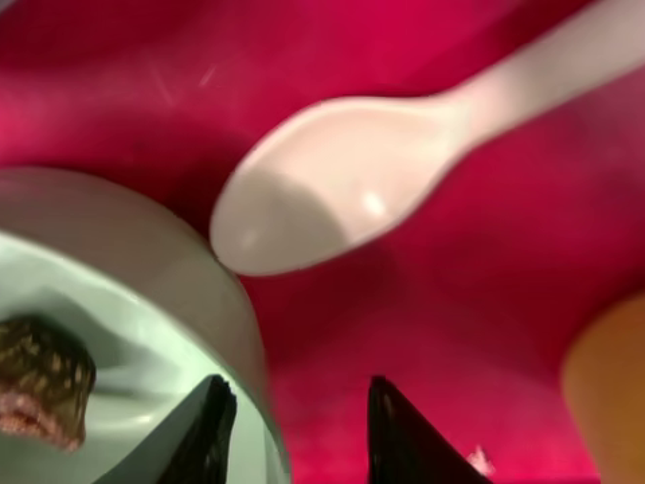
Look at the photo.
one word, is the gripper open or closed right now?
Open

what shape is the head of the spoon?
Oval with a slightly pointed tip

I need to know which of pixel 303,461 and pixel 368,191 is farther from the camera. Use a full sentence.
Out of pixel 303,461 and pixel 368,191, the one further from the camera is pixel 303,461.

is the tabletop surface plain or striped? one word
Plain

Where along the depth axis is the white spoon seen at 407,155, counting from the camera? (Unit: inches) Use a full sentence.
In this image, the depth of the white spoon seen at 407,155 is roughly 3.5 in.

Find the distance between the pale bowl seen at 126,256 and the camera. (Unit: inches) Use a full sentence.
In camera coordinates, the pale bowl seen at 126,256 has a depth of 3.0 in.

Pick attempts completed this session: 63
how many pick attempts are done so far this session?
63 pick attempts are done so far this session.

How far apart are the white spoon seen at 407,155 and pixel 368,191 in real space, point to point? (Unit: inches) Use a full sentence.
The segment joining the white spoon seen at 407,155 and pixel 368,191 has a length of 0.4 in.

